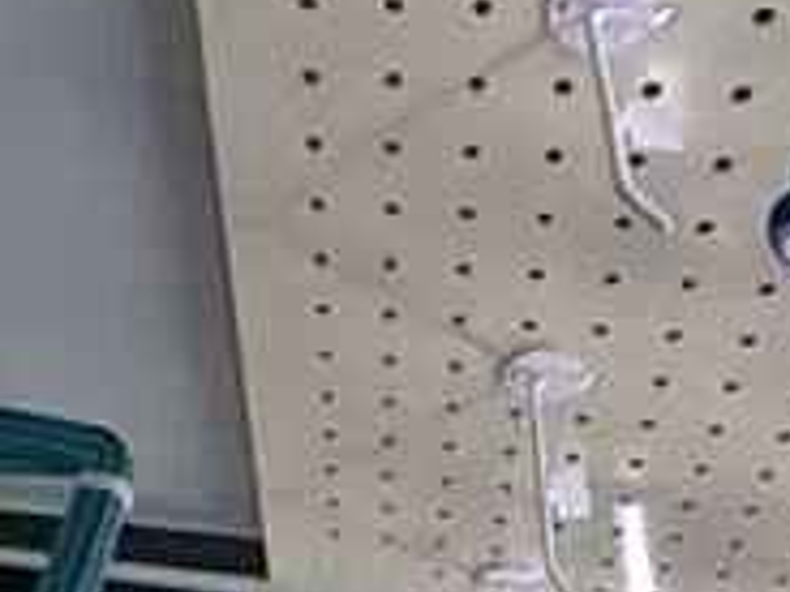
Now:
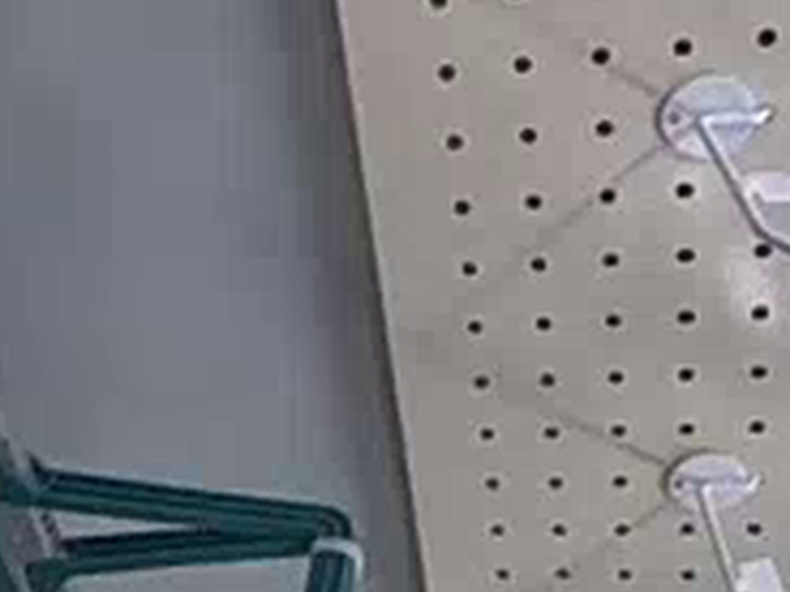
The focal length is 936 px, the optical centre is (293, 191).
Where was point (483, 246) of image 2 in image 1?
[331, 122]
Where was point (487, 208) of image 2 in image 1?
[339, 81]
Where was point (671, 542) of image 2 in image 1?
[498, 423]
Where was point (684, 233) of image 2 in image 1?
[556, 133]
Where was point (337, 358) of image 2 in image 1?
[172, 211]
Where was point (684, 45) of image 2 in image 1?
out of view
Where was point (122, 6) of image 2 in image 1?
out of view
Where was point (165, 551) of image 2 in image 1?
out of view
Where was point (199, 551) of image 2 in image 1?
out of view
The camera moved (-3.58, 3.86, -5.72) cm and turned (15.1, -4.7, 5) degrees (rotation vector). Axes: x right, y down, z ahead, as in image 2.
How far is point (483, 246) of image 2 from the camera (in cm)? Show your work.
In image 1: (331, 122)
Lens distortion: small
With the camera's turn undone = (331, 122) rotated by (-15.1, 4.7, -5) degrees = (415, 365)
Parallax in y = 365 - 246 = 119 px
Pixels from centre = 365 - 191 = 174 px
Depth = (focal length × move down - pixels from centre × move ahead) / parallax = (936 × 3.86 - 174 × (-5.72)) / 119 = (3612.96 - (-995.28)) / 119 = 4608.24 / 119 = 38.7 cm
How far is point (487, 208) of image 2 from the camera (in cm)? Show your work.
In image 1: (339, 81)
Lens distortion: small
With the camera's turn undone = (339, 81) rotated by (-15.1, 4.7, -5) degrees = (418, 322)
Parallax in y = 322 - 208 = 114 px
Pixels from centre = 322 - 191 = 131 px
Depth = (focal length × move down - pixels from centre × move ahead) / parallax = (936 × 3.86 - 131 × (-5.72)) / 114 = (3612.96 - (-749.32)) / 114 = 4362.28 / 114 = 38.3 cm
